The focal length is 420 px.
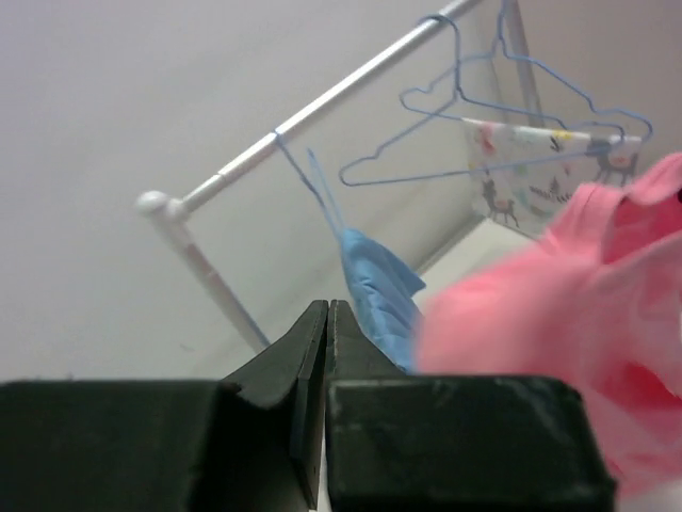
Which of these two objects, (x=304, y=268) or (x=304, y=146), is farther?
(x=304, y=268)

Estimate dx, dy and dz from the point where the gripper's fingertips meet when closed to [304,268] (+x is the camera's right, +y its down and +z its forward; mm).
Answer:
(-75, -4, 705)

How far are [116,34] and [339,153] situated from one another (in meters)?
0.40

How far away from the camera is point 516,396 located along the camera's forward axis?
0.108 feet

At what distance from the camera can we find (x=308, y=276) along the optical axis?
864 mm

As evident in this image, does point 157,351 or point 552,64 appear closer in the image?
point 157,351

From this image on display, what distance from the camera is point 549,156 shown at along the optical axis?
2.042ft

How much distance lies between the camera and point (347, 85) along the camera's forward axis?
475 millimetres

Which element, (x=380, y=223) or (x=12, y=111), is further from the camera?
(x=380, y=223)

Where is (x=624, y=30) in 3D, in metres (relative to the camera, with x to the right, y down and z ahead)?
(0.472, -0.389, 0.692)

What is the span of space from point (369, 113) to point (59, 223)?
1.857 feet

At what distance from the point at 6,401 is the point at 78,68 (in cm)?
69.4

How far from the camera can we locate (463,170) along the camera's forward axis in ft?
3.21

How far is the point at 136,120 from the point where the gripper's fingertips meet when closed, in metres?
0.61

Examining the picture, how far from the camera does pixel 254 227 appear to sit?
0.77m

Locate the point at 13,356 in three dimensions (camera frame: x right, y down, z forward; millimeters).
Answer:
(-521, 149, 649)

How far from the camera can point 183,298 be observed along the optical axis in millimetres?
751

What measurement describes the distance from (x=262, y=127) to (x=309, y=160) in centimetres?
10.6

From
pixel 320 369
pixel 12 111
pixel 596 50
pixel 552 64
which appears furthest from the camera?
pixel 552 64

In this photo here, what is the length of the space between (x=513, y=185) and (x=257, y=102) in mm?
453

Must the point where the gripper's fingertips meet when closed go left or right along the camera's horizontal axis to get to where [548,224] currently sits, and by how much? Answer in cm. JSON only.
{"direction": "right", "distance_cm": 35.5}

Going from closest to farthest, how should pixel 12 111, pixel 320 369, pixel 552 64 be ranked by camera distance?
pixel 320 369, pixel 12 111, pixel 552 64

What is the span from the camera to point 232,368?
845mm

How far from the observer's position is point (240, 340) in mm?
834

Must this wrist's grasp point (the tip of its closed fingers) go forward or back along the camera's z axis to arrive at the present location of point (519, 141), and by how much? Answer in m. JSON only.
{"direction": "forward", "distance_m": 0.486}

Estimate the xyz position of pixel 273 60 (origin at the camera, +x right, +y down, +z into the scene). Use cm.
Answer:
(-11.8, -33.6, 68.9)

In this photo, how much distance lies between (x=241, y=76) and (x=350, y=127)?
22.5 cm
